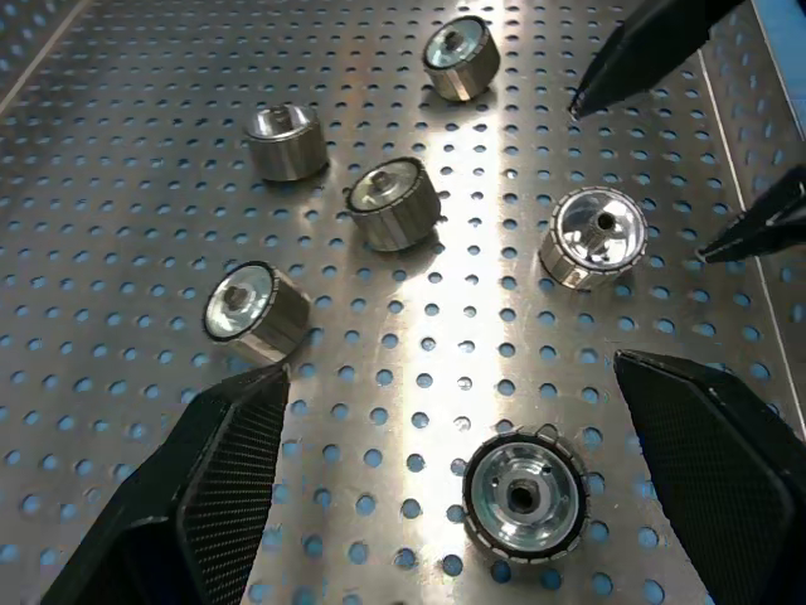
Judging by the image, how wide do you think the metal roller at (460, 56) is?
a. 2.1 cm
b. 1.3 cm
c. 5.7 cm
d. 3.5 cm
d
